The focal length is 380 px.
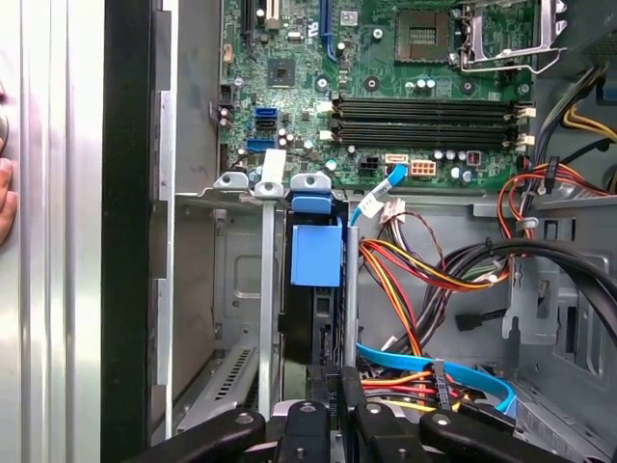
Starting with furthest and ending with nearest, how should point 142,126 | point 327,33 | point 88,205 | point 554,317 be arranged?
point 88,205, point 327,33, point 554,317, point 142,126

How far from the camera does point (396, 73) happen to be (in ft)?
1.00

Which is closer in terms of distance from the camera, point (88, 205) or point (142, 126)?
point (142, 126)

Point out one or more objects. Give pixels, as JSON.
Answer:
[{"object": "blue cable", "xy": [413, 363]}]

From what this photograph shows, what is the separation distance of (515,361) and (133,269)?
310 millimetres

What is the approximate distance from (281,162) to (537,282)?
196 mm

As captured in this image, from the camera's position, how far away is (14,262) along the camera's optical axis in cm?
33.7

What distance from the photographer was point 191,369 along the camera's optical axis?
9.68 inches

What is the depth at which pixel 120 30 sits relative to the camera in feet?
0.49

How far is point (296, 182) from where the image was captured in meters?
0.17

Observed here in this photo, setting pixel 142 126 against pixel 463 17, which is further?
pixel 463 17

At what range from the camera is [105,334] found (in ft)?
0.51

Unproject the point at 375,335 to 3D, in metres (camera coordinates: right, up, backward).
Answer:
(0.057, -0.084, -0.325)

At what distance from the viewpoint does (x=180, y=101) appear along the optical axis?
0.769 ft

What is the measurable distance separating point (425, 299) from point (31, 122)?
363mm

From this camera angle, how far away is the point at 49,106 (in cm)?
33.1

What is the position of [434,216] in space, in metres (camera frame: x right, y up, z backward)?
(0.105, 0.017, -0.319)

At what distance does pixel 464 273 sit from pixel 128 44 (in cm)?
24.5
